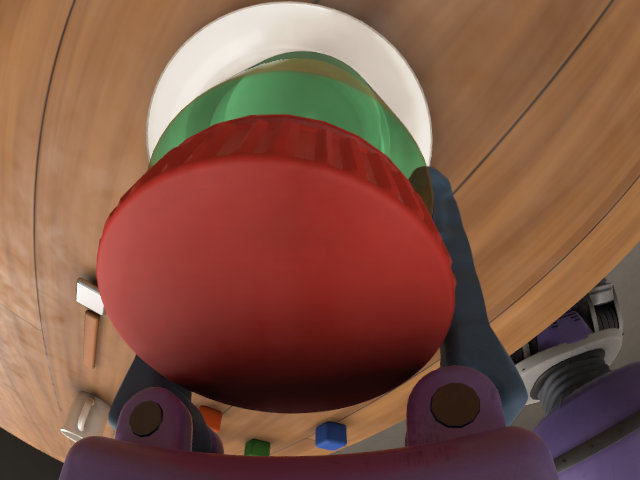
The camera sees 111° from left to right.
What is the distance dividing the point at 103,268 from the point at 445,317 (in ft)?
0.198

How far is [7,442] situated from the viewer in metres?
2.178

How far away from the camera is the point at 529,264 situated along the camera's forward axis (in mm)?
245

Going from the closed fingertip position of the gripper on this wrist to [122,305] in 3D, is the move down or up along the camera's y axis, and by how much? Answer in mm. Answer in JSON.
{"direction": "down", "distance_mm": 22}

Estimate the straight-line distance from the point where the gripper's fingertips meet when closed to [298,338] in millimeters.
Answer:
83

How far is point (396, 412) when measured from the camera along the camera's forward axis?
15.74 inches

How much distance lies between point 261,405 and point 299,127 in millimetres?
64

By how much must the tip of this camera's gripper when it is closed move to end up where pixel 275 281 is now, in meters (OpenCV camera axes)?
(-0.003, 0.016, -0.086)

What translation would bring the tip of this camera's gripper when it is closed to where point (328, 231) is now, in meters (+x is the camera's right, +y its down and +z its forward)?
(0.005, 0.008, -0.091)

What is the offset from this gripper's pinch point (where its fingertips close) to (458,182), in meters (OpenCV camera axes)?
(0.095, -0.028, 0.067)

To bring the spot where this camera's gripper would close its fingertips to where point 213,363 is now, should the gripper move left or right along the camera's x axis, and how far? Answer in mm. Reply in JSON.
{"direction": "left", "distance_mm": 18}

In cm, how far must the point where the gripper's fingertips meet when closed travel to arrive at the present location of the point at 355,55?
8.5

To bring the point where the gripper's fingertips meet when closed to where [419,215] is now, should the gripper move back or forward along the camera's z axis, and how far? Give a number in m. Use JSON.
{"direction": "back", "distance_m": 0.091}

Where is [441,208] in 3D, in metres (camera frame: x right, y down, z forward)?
(0.040, -0.010, 0.104)

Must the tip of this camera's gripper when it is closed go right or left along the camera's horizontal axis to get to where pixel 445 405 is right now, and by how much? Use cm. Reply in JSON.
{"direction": "right", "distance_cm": 2.7}

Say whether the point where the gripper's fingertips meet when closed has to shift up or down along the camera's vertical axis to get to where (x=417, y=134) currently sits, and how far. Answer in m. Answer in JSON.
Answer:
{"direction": "up", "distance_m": 0.048}

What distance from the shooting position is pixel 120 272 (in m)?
0.049

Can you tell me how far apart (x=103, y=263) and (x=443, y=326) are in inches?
2.40

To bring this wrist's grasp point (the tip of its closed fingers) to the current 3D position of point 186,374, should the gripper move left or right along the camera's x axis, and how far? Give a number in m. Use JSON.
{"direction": "left", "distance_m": 0.026}

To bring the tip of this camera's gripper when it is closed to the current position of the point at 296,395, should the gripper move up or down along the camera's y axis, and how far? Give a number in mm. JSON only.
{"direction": "down", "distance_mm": 45}
